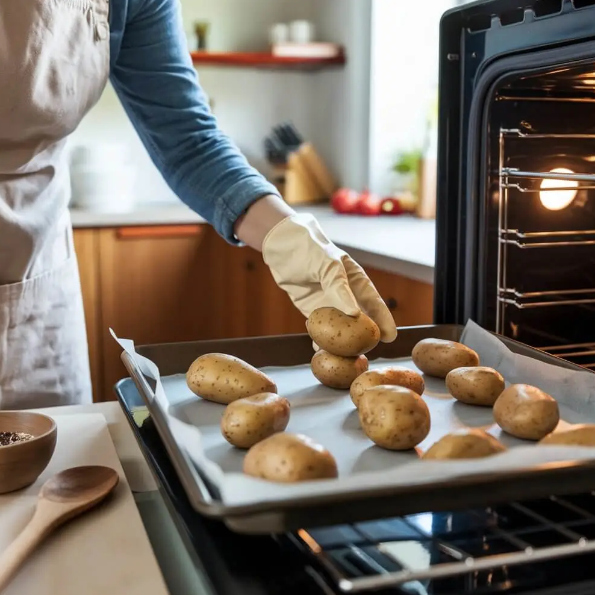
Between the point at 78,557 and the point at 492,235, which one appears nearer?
the point at 78,557

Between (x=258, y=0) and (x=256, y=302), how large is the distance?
1.46 meters

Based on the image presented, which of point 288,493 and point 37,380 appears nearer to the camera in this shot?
point 288,493

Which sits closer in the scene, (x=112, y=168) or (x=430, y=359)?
(x=430, y=359)

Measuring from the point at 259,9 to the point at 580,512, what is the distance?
326 cm

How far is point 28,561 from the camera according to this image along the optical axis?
67cm

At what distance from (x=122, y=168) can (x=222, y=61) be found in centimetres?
60

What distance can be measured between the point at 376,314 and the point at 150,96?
21.5 inches

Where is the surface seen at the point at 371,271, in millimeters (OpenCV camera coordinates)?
(201, -69, 2240)

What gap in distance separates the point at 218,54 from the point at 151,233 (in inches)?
34.9

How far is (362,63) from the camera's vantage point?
130 inches

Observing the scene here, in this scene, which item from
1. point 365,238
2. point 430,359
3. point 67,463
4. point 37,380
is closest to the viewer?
point 67,463

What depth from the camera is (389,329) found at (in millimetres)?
1105

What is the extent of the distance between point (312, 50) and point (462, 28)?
242 centimetres

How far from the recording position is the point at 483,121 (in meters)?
1.05

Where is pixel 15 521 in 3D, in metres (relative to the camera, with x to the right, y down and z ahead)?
(-0.25, 0.20, 0.75)

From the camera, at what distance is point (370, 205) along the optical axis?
9.98ft

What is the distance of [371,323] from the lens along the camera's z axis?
3.46ft

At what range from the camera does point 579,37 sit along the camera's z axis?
83 centimetres

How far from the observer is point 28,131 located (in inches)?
47.3

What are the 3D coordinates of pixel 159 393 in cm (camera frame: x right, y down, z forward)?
(-15, 10, 88)

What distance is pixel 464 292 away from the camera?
113 centimetres

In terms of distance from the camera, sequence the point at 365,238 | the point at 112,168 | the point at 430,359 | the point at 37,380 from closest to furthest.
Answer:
1. the point at 430,359
2. the point at 37,380
3. the point at 365,238
4. the point at 112,168
